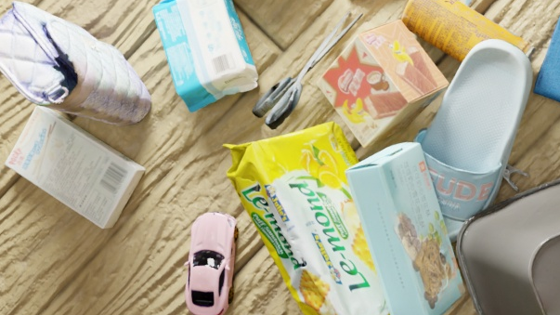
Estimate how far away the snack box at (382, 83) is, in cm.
93.3
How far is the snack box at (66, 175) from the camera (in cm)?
103.8
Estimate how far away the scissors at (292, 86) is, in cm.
97.6
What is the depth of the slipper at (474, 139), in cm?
90.7
